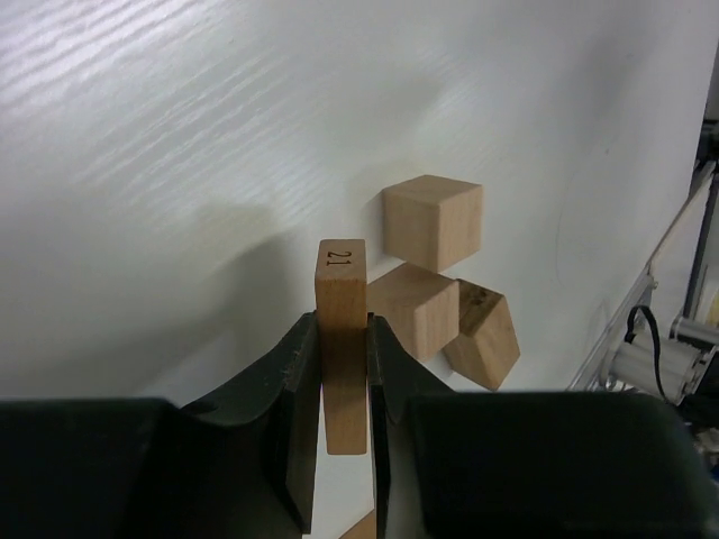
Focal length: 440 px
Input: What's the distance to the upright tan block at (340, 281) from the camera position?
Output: 12.1 centimeters
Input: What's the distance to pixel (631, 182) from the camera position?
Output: 40.8 centimeters
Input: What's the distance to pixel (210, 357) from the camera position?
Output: 14.6 centimeters
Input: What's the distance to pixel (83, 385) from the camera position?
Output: 12.1 centimeters
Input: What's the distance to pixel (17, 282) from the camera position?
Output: 10.3 centimeters
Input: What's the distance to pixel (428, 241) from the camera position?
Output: 16.9 centimeters
